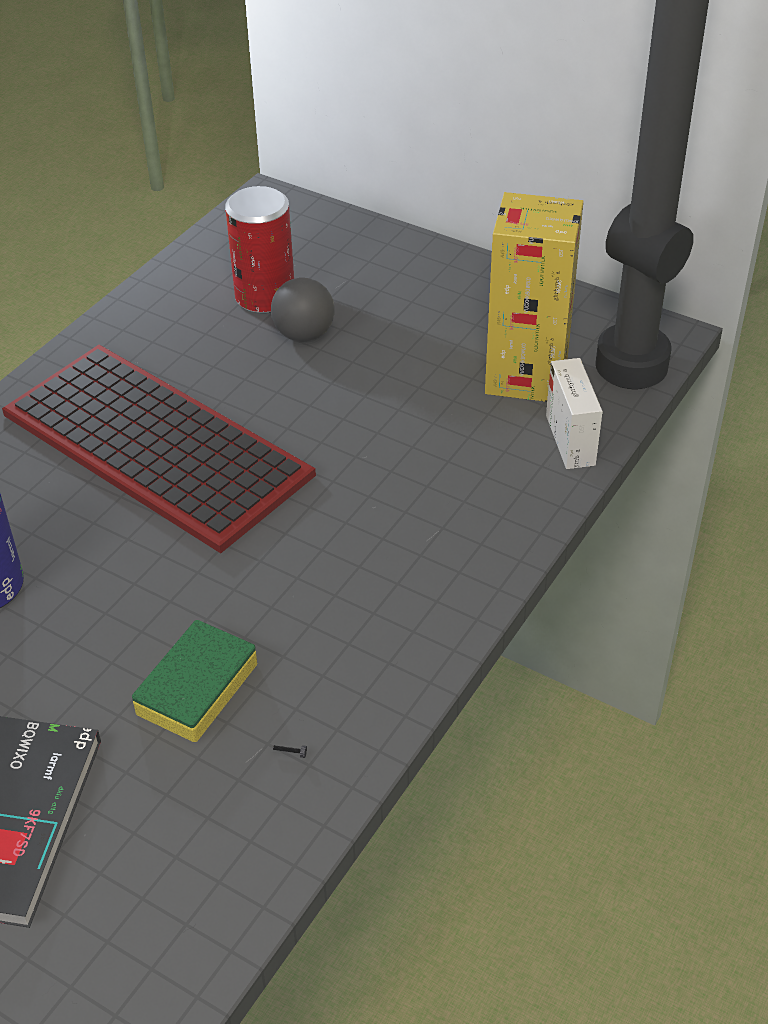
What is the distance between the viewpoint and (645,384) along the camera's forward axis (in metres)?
1.421

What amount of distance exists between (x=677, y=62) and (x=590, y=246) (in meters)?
0.372

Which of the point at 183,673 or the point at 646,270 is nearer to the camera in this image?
the point at 183,673

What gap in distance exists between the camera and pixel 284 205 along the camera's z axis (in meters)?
1.456

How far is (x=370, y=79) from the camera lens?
5.149ft

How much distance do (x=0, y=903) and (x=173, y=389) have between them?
0.575 metres

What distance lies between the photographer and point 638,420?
54.97 inches

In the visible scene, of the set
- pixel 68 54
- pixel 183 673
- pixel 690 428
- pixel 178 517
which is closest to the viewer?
pixel 183 673

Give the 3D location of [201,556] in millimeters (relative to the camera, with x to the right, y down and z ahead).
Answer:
(-165, 40, 1274)

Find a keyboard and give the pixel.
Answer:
(160, 446)

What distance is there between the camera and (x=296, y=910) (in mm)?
1025

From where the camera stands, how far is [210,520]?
1282 millimetres

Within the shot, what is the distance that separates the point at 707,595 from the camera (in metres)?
2.193

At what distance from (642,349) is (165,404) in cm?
47.8

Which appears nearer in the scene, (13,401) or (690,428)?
(13,401)

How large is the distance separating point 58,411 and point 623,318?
56.5 cm

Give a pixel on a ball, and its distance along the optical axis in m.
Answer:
(302, 309), 1.442 m

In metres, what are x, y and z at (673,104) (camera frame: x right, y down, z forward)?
(0.250, -0.351, 1.216)

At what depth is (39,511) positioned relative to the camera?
1317mm
